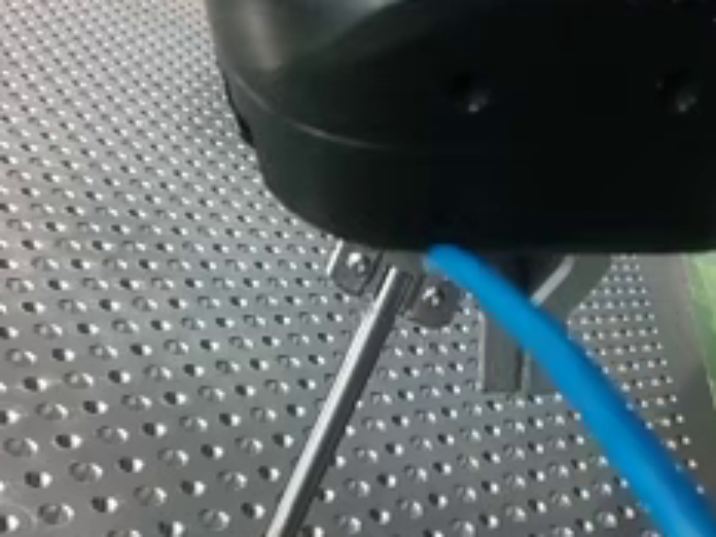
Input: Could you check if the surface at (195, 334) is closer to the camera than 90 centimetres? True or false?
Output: True
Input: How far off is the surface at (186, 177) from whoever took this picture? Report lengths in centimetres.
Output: The depth is 50 centimetres.
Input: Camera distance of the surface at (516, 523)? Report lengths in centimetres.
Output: Estimated at 34 centimetres.
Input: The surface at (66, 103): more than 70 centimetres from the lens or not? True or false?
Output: False
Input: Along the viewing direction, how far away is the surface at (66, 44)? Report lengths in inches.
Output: Somewhere near 24 inches.
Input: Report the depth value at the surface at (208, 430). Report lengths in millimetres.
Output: About 325 millimetres from the camera.
